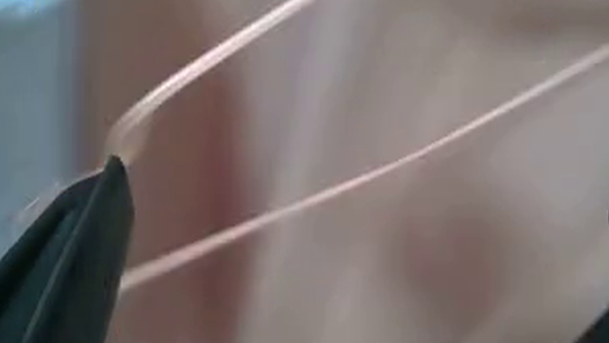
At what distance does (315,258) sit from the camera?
28.56 inches

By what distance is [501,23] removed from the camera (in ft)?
1.613

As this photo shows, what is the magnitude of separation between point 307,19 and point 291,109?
92 mm

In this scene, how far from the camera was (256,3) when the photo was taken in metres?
0.506

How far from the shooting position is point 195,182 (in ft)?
2.179

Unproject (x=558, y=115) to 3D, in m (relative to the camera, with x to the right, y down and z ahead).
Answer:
(0.211, -0.046, 0.541)

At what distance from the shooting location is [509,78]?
0.524 m

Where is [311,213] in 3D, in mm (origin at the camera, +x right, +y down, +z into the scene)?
(9, 44, 673)

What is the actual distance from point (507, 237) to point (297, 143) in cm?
23.2

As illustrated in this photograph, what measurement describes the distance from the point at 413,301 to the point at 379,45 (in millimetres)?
344

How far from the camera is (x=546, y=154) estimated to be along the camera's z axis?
57.1 centimetres

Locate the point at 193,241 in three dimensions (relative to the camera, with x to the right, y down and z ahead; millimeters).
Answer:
(-121, 79, 734)

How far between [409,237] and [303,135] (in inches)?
6.60

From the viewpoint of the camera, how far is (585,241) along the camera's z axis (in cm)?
64.1

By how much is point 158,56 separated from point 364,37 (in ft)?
0.563

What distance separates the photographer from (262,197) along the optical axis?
667 mm

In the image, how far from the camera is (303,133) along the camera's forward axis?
0.599 meters

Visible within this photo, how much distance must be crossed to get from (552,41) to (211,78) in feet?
0.898
